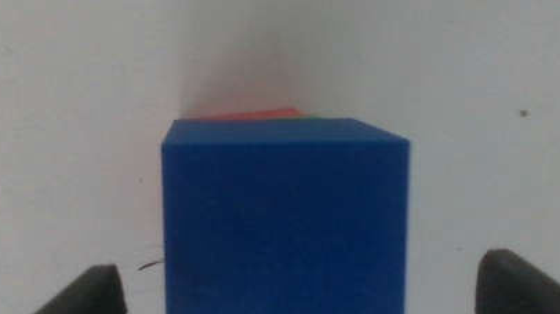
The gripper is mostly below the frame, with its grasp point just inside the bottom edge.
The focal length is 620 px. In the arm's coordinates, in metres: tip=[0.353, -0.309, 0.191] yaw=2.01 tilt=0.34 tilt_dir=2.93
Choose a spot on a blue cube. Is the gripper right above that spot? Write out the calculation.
Blue cube: pixel (286, 187)
Spot straight below the gripper: (267, 249)
Error right in the picture ≈ 0.006 m
Error up in the picture ≈ 0.016 m
Picture right, in the arm's axes = (cos(yaw), sin(yaw)) = (cos(2.01), sin(2.01)) = (-0.425, 0.905)
Picture up, in the arm's axes = (-sin(yaw), cos(yaw)) = (-0.905, -0.425)
Move = error right × picture right + error up × picture up = 0.006 × (-0.425, 0.905) + 0.016 × (-0.905, -0.425) = (-0.017, -0.001) m
Target = tip + move = (0.353, -0.309) + (-0.017, -0.001) = (0.336, -0.310) m
Length of the move = √((-0.017)² + (-0.001)²) = 0.017 m
Lined up (within 0.02 m)? 0.017 < 0.02, so yes
